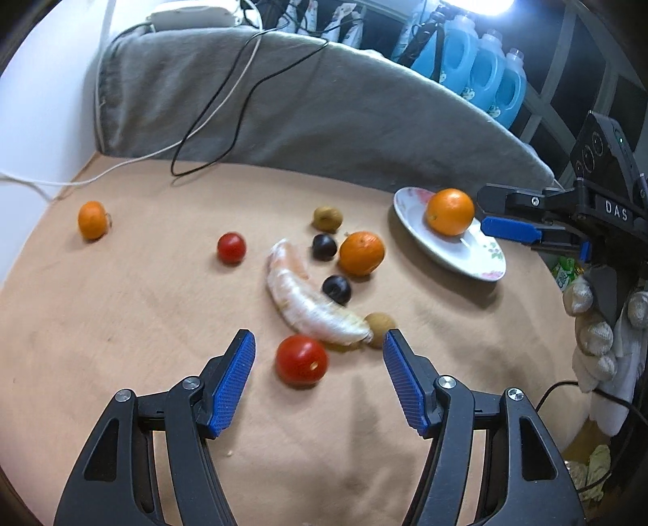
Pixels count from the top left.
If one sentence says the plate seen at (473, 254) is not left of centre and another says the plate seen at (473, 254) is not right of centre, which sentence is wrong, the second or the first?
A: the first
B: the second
B
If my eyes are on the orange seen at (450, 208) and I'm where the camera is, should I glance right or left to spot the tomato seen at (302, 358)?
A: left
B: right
A
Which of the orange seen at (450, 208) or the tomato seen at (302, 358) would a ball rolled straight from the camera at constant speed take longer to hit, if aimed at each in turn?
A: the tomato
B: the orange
B
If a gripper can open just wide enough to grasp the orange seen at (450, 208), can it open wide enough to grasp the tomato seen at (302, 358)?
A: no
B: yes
B
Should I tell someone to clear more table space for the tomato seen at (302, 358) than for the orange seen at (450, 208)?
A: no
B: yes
A
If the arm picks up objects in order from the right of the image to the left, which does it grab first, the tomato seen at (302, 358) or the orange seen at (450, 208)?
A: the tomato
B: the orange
B
